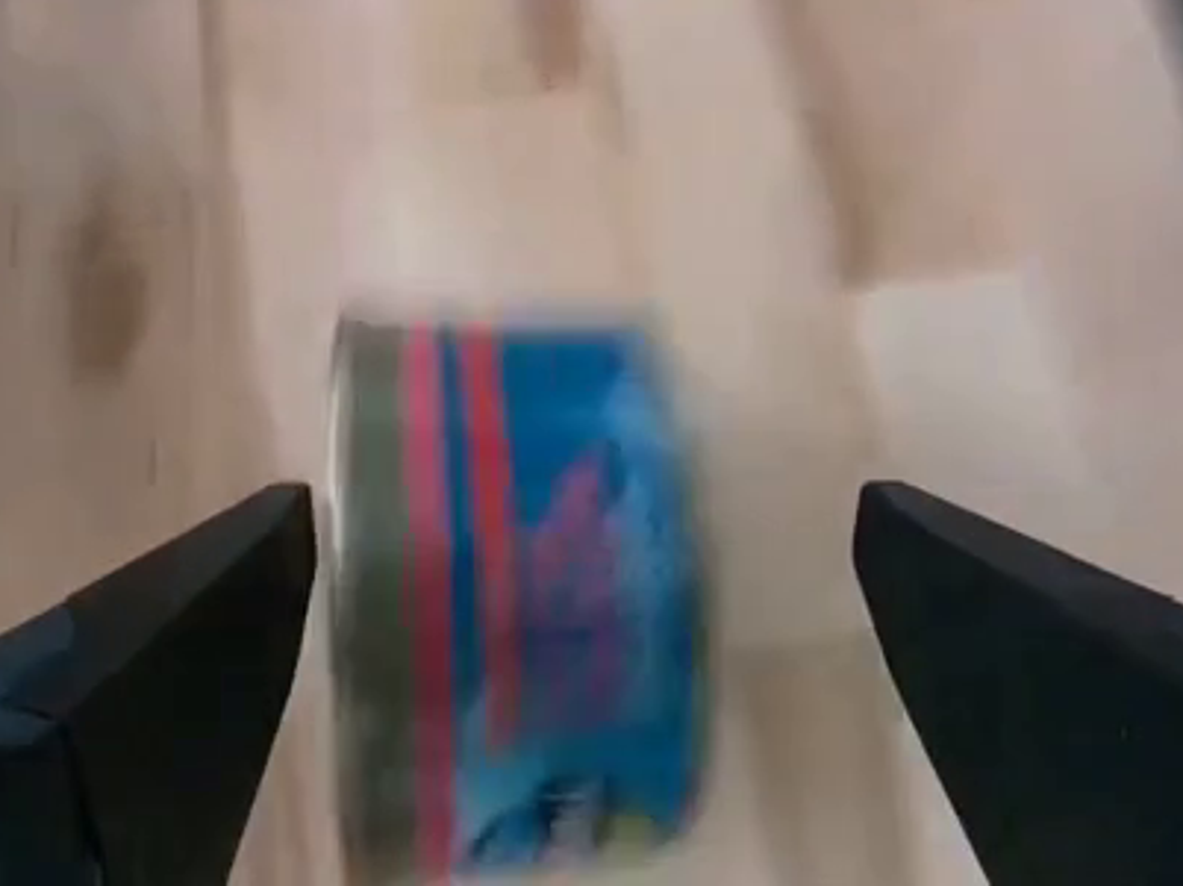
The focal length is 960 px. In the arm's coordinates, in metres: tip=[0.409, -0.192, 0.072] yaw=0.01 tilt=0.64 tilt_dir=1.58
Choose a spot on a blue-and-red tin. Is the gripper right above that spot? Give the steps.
Blue-and-red tin: at (510, 599)
Spot straight below the gripper: (592, 536)
Offset right in the picture ≈ -0.010 m
Offset up in the picture ≈ -0.008 m
Picture right, in the arm's axes = (cos(yaw), sin(yaw)) = (cos(0.01), sin(0.01)) = (1.000, 0.010)
Picture up, in the arm's axes = (-sin(yaw), cos(yaw)) = (-0.010, 1.000)
Move = offset right · picture right + offset up · picture up = -0.010 · (1.000, 0.010) + (-0.008) · (-0.010, 1.000) = (-0.010, -0.008) m
Goal = tip + move = (0.409, -0.192) + (-0.010, -0.008) = (0.399, -0.200) m
Length of the move = √((-0.010)² + (-0.008)²) = 0.013 m
Lined up (within 0.02 m)? 0.013 < 0.02, so yes
